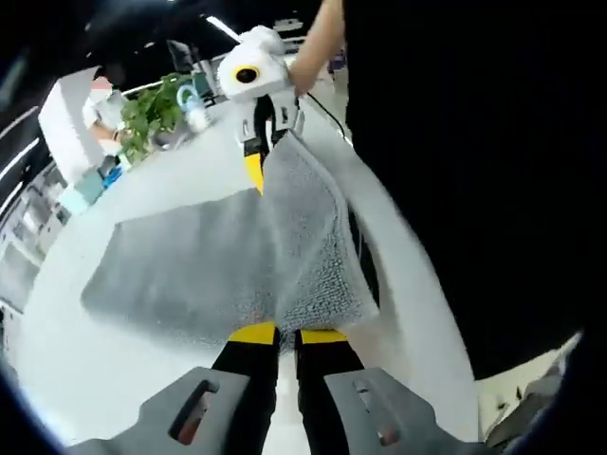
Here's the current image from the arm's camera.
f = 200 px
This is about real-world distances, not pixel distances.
* **Euclidean point (285, 118)–point (166, 265):** 8 inches
* **point (210, 138) z-depth:** 21 inches
* **camera-nearest of point (205, 197) and point (166, 265):** point (166, 265)
* **camera distance point (192, 134) minus point (144, 252):** 18 inches
* **shallower of point (285, 118) and point (173, 314):** point (173, 314)
